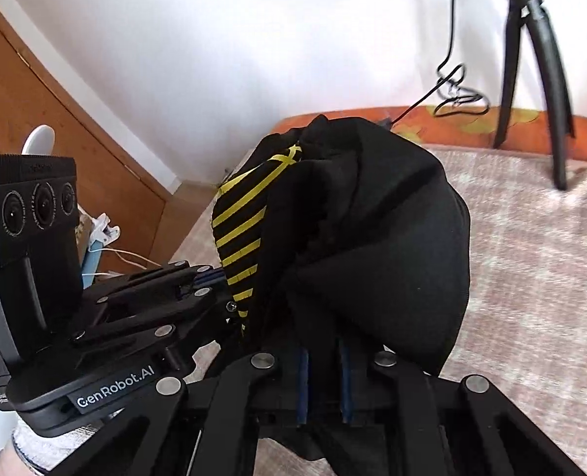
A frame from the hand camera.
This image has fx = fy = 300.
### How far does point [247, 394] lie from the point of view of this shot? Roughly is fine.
Point [247, 394] sits about 7 centimeters away.

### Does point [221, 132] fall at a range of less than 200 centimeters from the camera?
yes

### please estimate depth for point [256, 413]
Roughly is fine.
Somewhere near 7 centimeters.

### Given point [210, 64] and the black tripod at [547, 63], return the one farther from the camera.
The farther one is point [210, 64].

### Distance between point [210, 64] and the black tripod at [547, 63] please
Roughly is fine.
Around 58 centimeters, point to point.

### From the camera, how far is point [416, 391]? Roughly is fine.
Depth: 6 centimeters.

